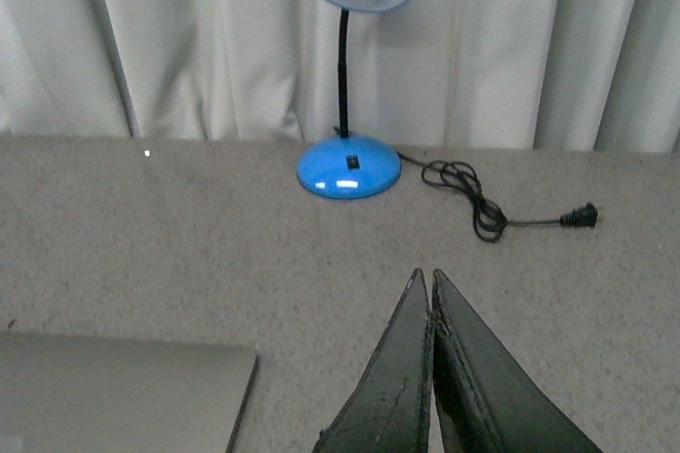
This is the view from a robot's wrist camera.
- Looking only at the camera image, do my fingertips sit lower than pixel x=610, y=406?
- no
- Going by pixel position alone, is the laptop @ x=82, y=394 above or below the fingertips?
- below
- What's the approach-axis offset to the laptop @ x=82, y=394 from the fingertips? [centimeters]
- 15.0 cm
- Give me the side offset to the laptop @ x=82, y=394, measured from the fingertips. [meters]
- 0.236 m left
